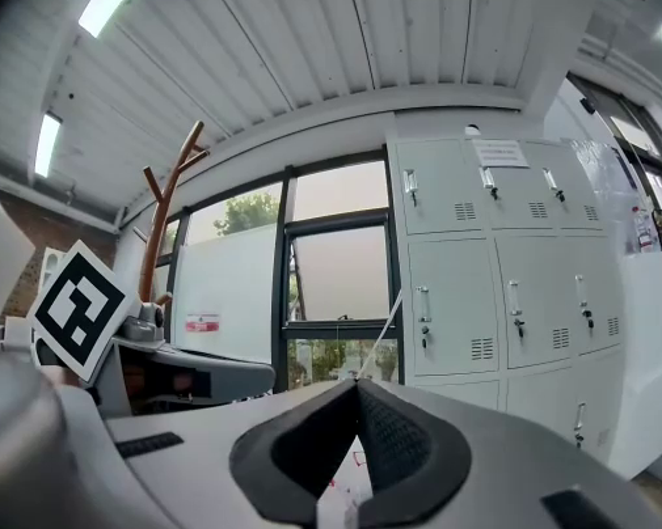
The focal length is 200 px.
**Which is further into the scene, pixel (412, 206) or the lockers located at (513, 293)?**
pixel (412, 206)

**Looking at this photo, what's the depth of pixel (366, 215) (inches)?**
58.2 inches

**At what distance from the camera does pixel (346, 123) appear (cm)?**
149.3 centimeters

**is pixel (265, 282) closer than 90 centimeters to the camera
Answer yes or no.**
no

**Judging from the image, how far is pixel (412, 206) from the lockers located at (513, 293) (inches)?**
17.4 inches

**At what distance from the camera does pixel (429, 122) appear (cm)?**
126.9 centimeters

